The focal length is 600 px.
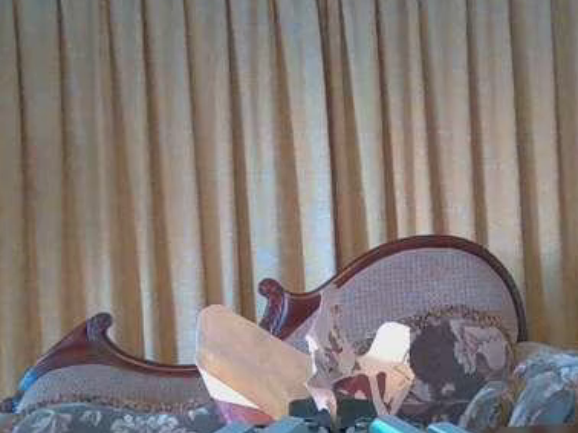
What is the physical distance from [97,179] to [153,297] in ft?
1.764

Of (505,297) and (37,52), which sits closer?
(505,297)

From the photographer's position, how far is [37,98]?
252.6 centimetres

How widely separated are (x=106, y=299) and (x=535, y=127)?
6.247ft

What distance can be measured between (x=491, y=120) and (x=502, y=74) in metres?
0.194

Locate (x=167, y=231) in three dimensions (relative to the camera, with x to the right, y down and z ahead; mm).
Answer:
(-498, 65, 2470)

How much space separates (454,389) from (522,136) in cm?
132.1

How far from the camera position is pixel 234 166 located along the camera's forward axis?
248.2cm

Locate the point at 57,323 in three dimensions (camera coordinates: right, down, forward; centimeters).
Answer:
(-96.0, 44.5, 245.6)

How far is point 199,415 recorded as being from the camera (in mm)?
1663

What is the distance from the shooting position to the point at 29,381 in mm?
1893

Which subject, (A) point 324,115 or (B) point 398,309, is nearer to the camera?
(B) point 398,309

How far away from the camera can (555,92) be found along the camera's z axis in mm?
2492

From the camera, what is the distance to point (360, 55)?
2518mm

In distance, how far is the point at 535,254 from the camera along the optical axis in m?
2.437

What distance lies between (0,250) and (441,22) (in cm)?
205.3

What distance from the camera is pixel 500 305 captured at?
6.015ft

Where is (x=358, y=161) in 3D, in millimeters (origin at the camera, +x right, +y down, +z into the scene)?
(287, -224, 2494)

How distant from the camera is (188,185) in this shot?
2.480 m

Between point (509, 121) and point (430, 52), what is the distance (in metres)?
0.434

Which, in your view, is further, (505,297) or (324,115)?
(324,115)
